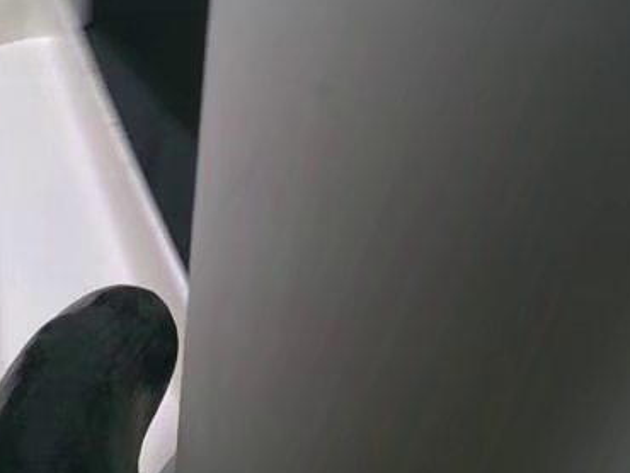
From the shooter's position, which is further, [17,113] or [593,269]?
[17,113]

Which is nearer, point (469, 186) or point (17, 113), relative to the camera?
point (469, 186)

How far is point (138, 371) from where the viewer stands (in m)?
0.073

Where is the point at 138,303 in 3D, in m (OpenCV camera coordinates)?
(-0.022, 0.008, 0.083)

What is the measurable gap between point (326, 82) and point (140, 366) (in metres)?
0.042

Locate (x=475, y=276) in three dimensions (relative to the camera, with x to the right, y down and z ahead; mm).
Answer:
(11, 3, 51)

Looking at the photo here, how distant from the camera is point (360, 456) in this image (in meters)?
0.062

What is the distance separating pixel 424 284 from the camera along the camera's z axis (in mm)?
51

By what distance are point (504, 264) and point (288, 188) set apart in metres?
0.016

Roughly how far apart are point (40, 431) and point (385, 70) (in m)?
0.043

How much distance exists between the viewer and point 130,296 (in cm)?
8.4

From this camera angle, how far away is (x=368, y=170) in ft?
0.152

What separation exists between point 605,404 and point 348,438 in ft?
0.069

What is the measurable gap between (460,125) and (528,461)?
0.031 m

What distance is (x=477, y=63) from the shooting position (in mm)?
42

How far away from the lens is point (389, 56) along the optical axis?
43 millimetres

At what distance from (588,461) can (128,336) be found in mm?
47

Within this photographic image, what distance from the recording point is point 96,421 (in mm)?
63

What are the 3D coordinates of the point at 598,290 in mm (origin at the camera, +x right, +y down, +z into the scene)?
(20, 4, 52)

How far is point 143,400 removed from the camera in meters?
0.072
